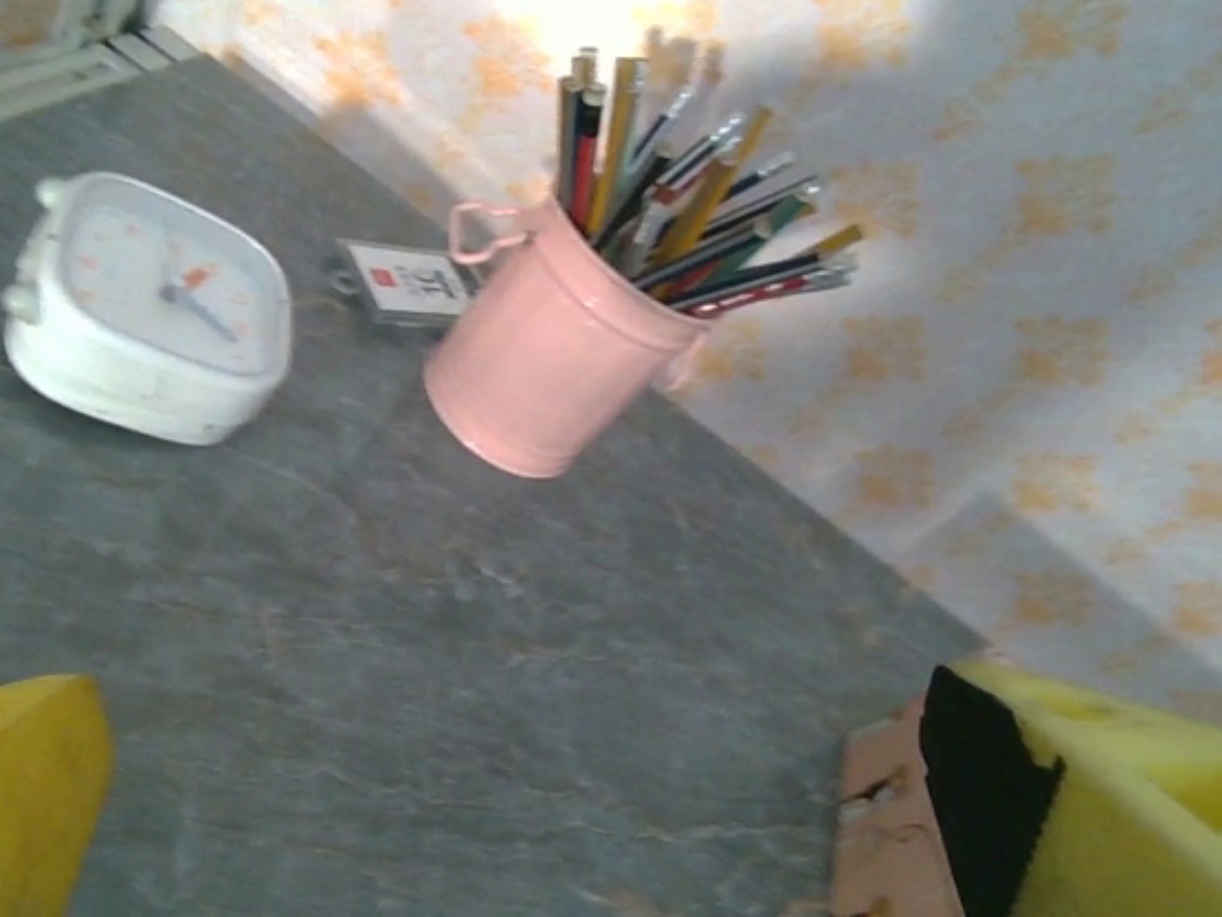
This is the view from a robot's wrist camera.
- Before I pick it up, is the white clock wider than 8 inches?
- nope
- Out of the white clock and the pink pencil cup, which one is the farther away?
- the pink pencil cup
